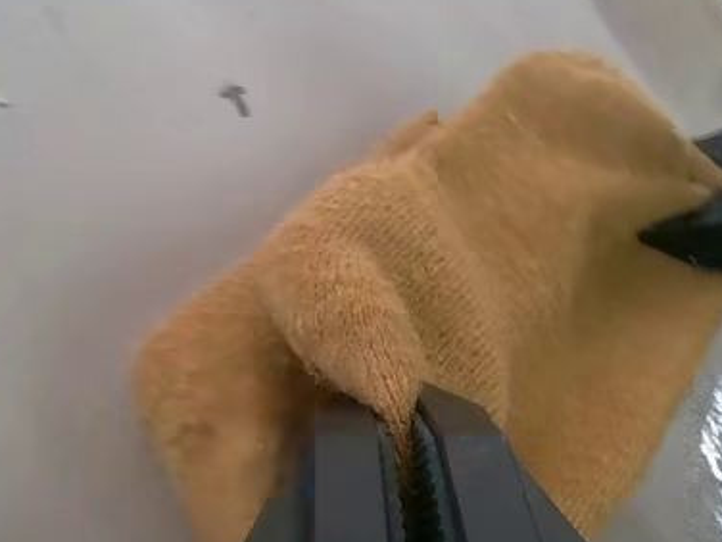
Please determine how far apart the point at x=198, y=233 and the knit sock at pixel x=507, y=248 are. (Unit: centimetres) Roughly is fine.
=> 6 cm
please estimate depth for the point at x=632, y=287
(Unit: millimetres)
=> 178 mm
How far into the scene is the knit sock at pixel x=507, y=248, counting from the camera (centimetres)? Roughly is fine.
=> 15 cm
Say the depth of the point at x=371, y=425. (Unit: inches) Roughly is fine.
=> 3 in
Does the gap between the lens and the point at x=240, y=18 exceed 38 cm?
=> no
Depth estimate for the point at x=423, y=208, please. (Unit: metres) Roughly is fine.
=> 0.12 m
